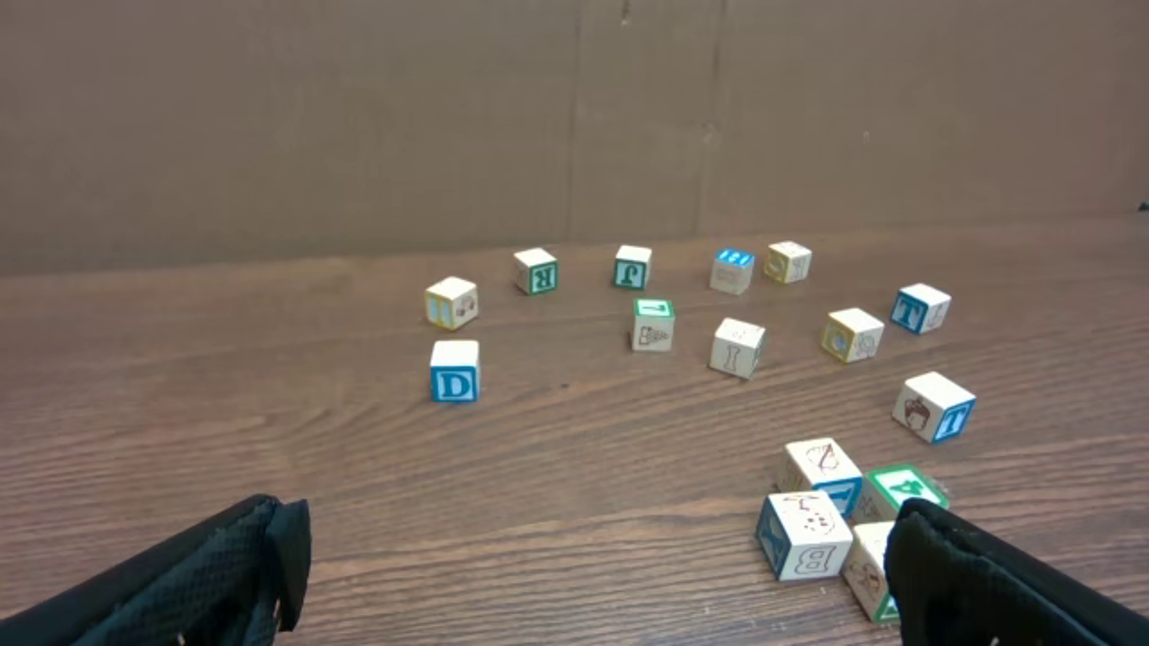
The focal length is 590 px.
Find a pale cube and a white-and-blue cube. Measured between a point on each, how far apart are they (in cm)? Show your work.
Pale cube: at (740, 338), depth ~ 41.8 cm
White-and-blue cube: at (456, 352), depth ~ 38.7 cm
Difference across the image ~ 19.7 cm
Depth difference = 41.8 - 38.7 = 3.1 cm
Distance = sqrt(difference across the image**2 + depth difference**2) = sqrt(19.7**2 + 3.1**2) = 19.9 cm
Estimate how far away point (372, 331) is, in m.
0.467
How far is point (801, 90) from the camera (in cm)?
60.7
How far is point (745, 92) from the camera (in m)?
0.596
